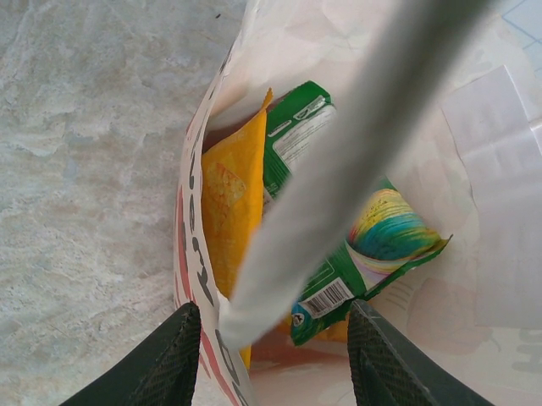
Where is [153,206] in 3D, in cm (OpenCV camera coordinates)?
(-11.7, 0.2, 33.5)

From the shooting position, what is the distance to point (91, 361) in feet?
0.937

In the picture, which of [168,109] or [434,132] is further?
[168,109]

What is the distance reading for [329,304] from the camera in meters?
0.229

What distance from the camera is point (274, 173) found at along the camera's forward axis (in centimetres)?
25.0

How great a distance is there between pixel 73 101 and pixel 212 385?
1.018 ft

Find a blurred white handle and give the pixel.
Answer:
(356, 144)

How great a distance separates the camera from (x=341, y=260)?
223 millimetres

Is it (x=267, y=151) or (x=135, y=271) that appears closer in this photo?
(x=267, y=151)

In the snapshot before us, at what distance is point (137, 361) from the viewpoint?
0.204ft

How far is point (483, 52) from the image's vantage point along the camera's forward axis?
0.180 meters

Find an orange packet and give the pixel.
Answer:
[227,197]

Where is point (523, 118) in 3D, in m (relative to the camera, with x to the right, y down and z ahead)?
(0.138, -0.047, 0.179)

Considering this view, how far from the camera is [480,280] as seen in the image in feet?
0.648

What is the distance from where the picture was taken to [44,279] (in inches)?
11.23

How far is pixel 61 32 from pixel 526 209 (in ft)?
1.405

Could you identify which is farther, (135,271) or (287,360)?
(135,271)

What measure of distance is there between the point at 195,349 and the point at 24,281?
26.9 cm

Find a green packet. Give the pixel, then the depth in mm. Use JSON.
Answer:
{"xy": [377, 241], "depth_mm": 221}

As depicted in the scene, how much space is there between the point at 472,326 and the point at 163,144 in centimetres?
31.2
